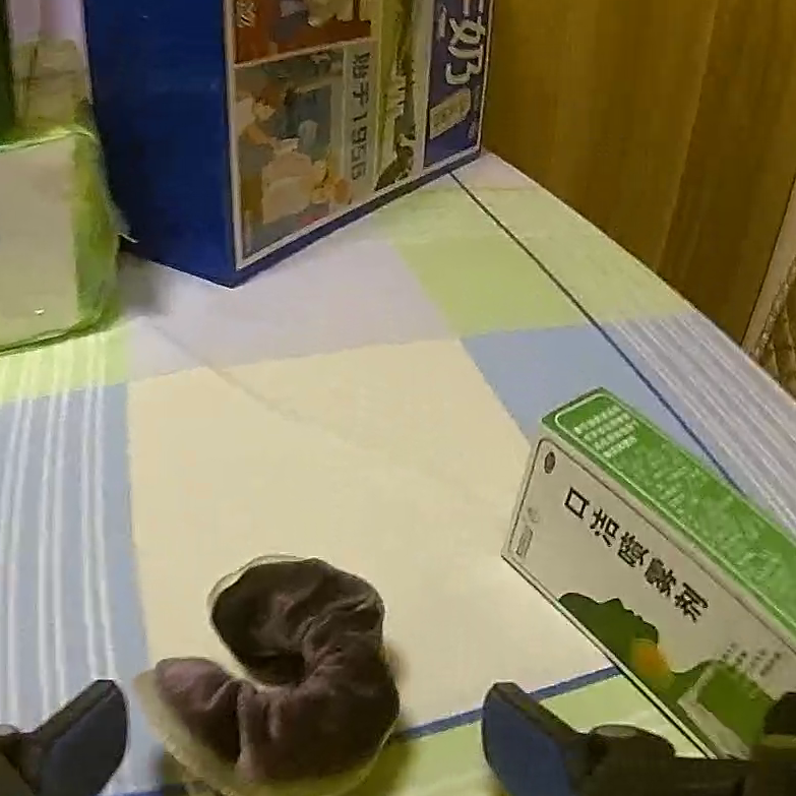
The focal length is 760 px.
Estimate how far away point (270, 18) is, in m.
0.29
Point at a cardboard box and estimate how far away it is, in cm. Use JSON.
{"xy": [708, 601], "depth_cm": 17.0}
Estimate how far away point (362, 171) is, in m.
0.40
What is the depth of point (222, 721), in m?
0.16
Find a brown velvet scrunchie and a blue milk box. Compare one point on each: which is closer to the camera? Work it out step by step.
Brown velvet scrunchie: at (295, 734), depth ≈ 15.4 cm
Blue milk box: at (289, 27), depth ≈ 29.9 cm
Comparison: 15.4 < 29.9
Closer to the camera: brown velvet scrunchie
